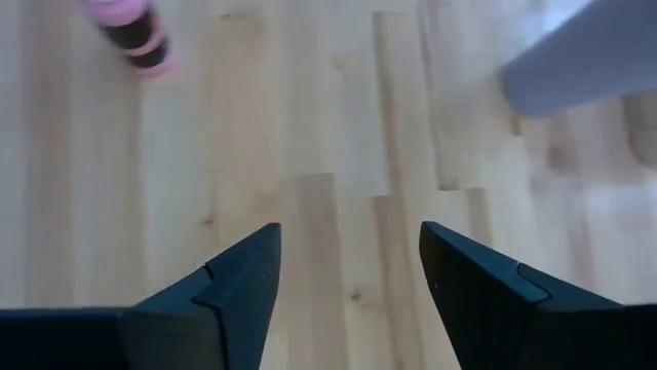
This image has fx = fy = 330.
Of pixel 486,125 and pixel 312,231, the more distant from the viewpoint is pixel 486,125.
Measured from the camera, pixel 399,113 is 27.2cm away.
Relative to the camera, pixel 235,57 sits at a depth of 25.0cm.
